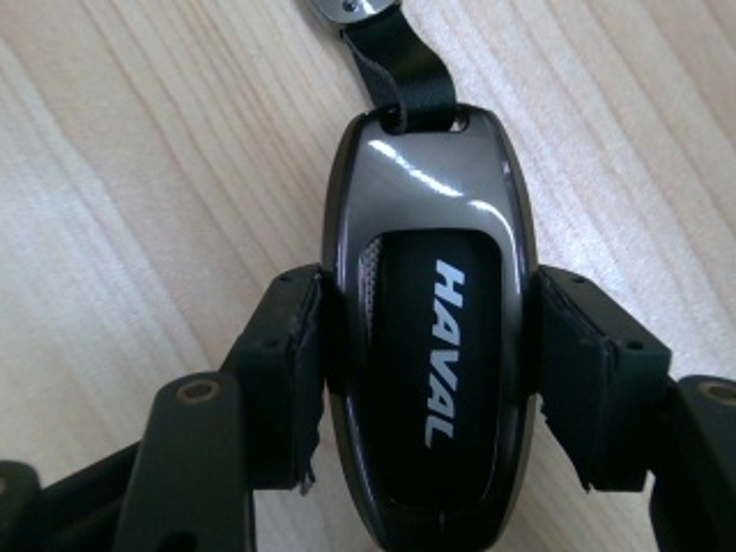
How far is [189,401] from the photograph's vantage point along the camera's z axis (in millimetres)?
66

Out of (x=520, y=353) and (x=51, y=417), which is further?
(x=51, y=417)

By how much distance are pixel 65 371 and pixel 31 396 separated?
10mm

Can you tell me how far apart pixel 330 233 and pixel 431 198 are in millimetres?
18

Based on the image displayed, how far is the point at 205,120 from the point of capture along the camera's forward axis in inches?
4.38

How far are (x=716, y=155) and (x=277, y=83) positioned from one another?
96 mm

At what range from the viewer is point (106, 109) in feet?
0.37

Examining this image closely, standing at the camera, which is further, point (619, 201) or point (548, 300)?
point (619, 201)

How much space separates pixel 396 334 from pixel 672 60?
0.08m

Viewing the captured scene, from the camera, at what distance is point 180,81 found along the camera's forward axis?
0.11m

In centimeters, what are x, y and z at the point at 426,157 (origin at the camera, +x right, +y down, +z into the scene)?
(0.9, -1.9, 7.8)

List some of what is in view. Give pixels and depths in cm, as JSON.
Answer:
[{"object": "key fob", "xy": [428, 346], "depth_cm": 8.4}]

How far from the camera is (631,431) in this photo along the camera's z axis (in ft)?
0.23

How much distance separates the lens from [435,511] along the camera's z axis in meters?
0.09

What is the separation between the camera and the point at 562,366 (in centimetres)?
7.9

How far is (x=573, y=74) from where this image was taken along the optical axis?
10.5cm

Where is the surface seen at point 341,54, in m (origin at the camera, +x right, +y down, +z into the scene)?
(-0.006, -0.048, 0.108)

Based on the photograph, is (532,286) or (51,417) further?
(51,417)
